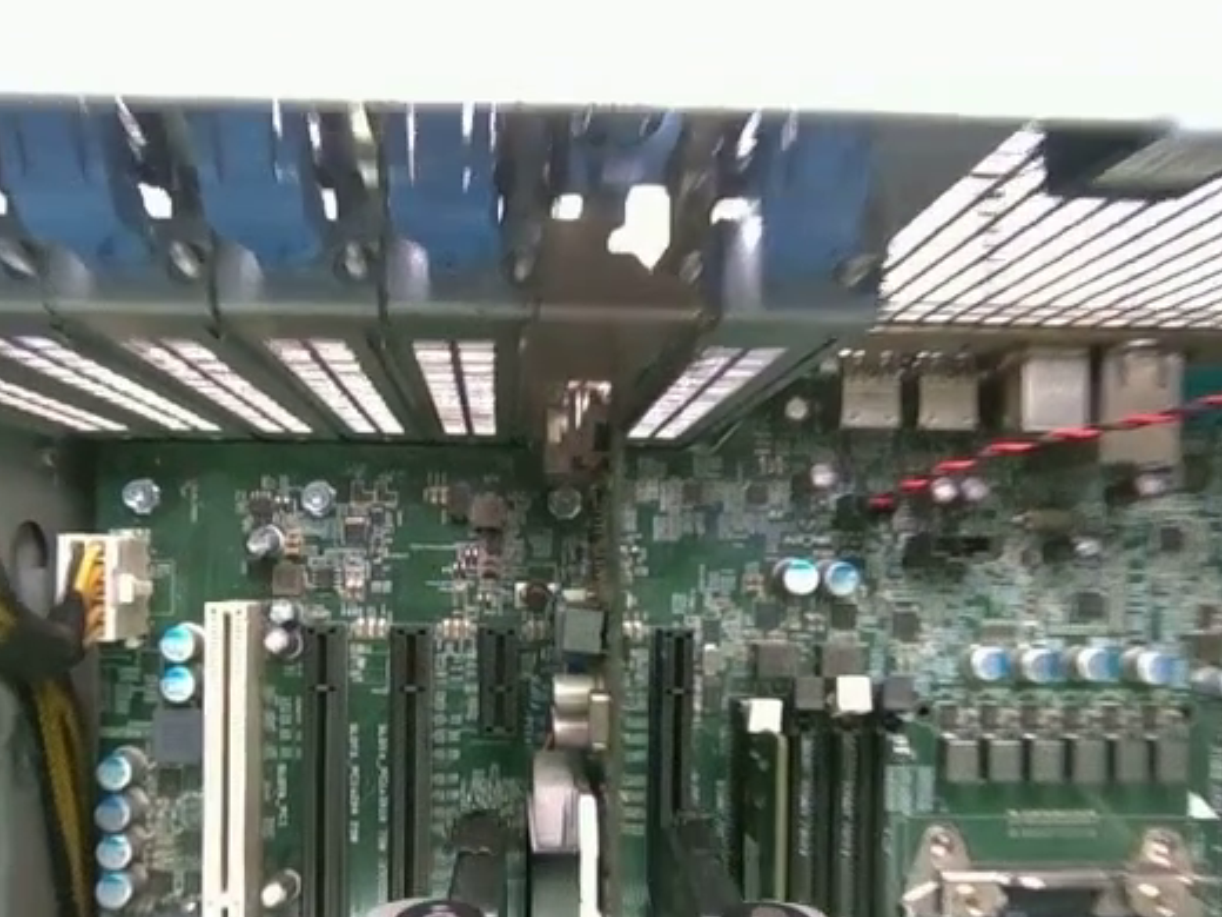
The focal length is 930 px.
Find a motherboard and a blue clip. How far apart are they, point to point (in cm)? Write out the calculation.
Motherboard: at (936, 671), depth ≈ 22.5 cm
Blue clip: at (62, 158), depth ≈ 9.7 cm
Offset across the image ≈ 16.3 cm
Depth offset = 22.5 − 9.7 = 12.8 cm
Straight-line distance = √(offset across the image² + depth offset²) = √(16.3² + 12.8²) = 20.7 cm
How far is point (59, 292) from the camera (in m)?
0.112
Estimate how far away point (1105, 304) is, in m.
0.170
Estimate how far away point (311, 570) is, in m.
0.221
